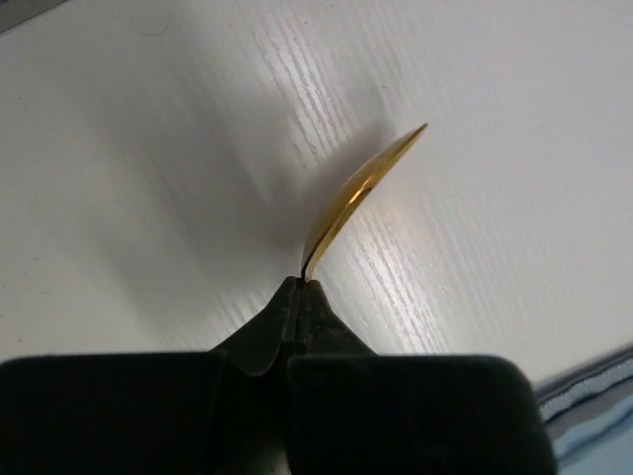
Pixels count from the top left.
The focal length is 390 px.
> Depth to point (396, 128), please. Answer in inches. A rough figure will do.
About 6 inches.
> Depth to point (128, 37), please. Answer in inches. A rough figure will do.
About 5 inches.
> Depth to point (590, 323), please. Answer in inches. A rough figure will do.
About 8 inches.
> Depth to point (102, 63), please. Answer in inches. A rough figure will do.
About 5 inches.
> Depth to point (393, 26), please. Answer in inches. A rough figure will do.
About 5 inches.
> Depth to point (587, 201), please. Answer in inches. A rough figure will do.
About 7 inches.
